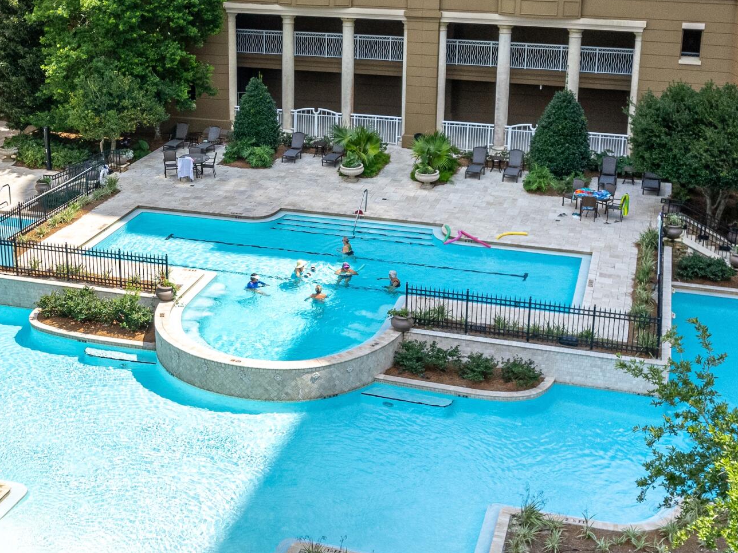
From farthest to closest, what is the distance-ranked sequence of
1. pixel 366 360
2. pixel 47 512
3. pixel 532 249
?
pixel 532 249 > pixel 366 360 > pixel 47 512

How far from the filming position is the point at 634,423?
27700 millimetres

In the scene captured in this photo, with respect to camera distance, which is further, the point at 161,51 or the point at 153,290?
the point at 161,51

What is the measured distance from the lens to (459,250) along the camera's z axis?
118ft

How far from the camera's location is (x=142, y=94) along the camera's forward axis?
137 ft

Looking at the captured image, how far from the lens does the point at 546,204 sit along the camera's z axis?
3947 cm

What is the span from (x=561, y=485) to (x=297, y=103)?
2836 cm

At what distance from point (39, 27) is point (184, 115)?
6.58m

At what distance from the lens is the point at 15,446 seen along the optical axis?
82.3 feet

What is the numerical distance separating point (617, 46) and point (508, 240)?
13.2 metres

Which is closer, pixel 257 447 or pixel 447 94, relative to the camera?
pixel 257 447

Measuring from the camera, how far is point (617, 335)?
29.7 metres

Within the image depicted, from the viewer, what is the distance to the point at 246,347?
2966 cm

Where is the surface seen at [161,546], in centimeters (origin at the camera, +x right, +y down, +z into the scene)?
(-389, 510, 2178)

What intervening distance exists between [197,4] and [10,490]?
24401mm

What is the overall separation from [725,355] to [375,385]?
8058 mm

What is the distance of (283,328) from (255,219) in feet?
25.6

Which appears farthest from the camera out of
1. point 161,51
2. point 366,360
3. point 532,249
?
point 161,51

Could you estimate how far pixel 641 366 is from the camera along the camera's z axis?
82.4ft

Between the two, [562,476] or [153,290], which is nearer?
[562,476]

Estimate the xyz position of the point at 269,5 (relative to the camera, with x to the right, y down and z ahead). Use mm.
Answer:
(-3815, -10186, 45318)

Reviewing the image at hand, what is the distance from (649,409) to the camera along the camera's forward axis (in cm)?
2853

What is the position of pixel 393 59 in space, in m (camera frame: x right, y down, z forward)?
(0.79, -8.08, 45.57)
